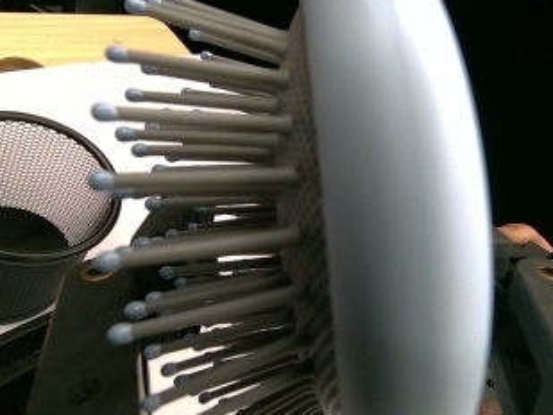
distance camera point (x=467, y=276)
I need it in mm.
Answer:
Depth: 41 mm.
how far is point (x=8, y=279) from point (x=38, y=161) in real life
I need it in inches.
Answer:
Close to 3.1 in.
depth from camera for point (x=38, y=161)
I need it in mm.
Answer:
237 mm, roughly.
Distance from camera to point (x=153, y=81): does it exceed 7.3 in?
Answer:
Yes.
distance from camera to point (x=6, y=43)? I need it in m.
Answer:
Point (x=6, y=43) sits about 0.382 m away.
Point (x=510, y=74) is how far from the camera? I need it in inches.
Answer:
The depth is 29.6 in.
